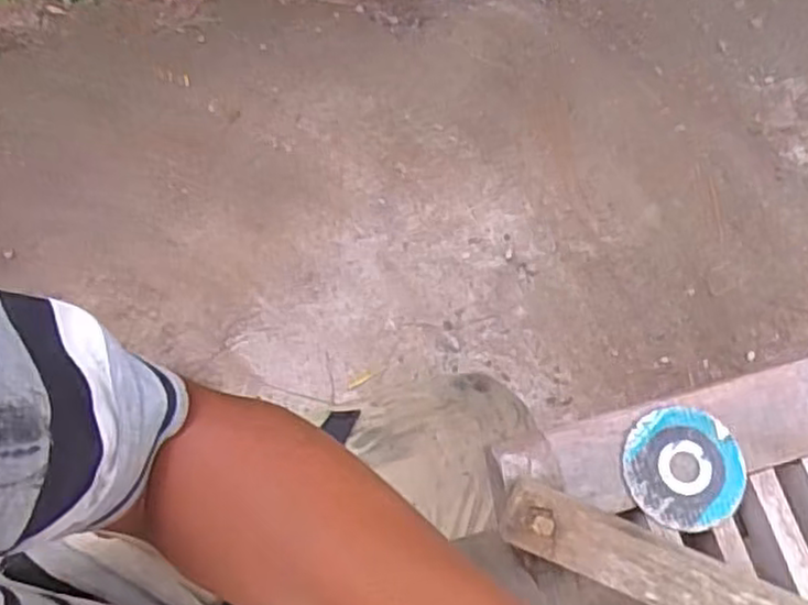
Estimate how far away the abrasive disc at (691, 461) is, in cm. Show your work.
Edges: (684, 406), (685, 532)
True span ~ 6.5 cm
Span in the image = sqrt((685 - 684)**2 + (532 - 406)**2) = 126 px
Focal length ~ 780 px
Distance = focal length * true span / span in the image = 780 * 6.5 / 126 = 40.2 cm
